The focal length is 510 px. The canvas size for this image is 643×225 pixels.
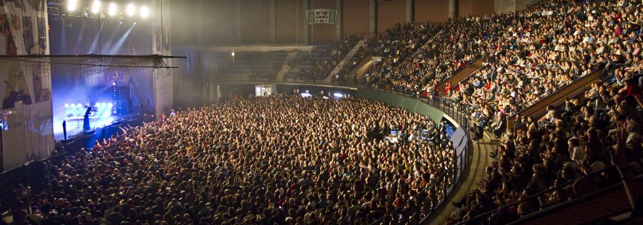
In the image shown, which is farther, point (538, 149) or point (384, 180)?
point (384, 180)

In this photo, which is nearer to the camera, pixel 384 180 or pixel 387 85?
pixel 384 180

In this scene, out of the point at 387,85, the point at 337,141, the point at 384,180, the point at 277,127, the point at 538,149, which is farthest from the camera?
the point at 387,85

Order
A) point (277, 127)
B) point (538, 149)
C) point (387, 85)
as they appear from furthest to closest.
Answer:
point (387, 85)
point (277, 127)
point (538, 149)

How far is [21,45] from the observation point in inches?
729

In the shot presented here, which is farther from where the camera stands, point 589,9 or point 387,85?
point 387,85

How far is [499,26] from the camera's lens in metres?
26.9

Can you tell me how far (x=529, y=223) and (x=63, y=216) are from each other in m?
9.46

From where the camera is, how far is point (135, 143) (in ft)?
63.3

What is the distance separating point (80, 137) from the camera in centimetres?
2236

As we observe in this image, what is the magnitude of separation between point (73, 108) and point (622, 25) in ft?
88.5

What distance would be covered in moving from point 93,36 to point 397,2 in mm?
24029

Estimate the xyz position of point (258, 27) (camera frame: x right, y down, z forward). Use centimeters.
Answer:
(-603, -805, 4859)

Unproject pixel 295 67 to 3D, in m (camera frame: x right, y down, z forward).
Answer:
(-2.18, -3.80, 42.72)

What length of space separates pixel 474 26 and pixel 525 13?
154 inches

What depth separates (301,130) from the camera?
781 inches

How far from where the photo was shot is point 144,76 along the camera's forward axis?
3167cm

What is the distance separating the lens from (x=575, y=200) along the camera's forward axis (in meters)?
6.52

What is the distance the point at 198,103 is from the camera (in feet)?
143

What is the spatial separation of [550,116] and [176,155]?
10836 millimetres

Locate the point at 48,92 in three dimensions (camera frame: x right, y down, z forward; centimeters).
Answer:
(-1116, -83, 2086)

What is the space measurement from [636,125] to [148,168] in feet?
40.5

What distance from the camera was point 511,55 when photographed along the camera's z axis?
21.5 meters
